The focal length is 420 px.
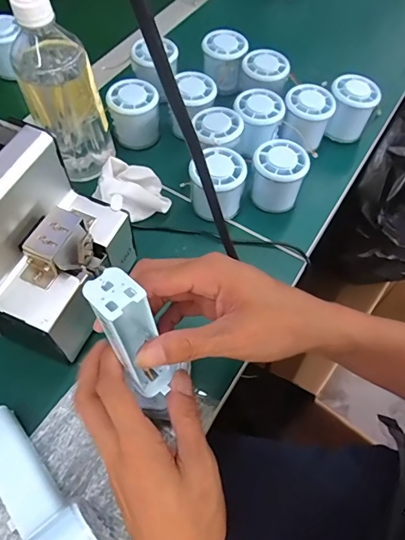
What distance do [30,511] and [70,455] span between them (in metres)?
0.05

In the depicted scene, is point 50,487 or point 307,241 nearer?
point 50,487

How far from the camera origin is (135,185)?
1.447ft

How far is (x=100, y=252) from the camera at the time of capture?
1.157ft

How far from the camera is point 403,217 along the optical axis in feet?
2.28

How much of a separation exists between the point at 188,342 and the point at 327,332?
9.6 centimetres

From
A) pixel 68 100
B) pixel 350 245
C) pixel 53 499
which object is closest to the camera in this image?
pixel 53 499

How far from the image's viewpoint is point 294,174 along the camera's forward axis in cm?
41.5

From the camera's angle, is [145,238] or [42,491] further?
[145,238]

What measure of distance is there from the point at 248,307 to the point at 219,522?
137 mm

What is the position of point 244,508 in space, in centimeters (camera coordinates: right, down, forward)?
(4.3, 24.2, 42.4)

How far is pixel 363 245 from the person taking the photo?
0.72m

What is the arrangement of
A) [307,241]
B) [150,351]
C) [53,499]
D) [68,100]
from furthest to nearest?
[307,241], [68,100], [53,499], [150,351]

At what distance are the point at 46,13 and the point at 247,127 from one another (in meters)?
0.22

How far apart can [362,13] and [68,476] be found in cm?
95.0

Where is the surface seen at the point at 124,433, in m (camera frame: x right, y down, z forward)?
(-0.050, 0.105, 0.273)

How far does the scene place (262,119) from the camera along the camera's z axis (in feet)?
1.49

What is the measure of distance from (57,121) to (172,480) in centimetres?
33.8

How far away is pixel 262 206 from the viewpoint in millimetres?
461

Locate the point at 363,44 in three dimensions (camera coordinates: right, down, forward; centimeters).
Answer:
(34.8, -48.6, 90.0)

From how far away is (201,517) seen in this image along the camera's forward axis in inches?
10.23

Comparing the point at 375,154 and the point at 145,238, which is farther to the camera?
the point at 375,154

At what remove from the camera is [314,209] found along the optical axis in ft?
1.97
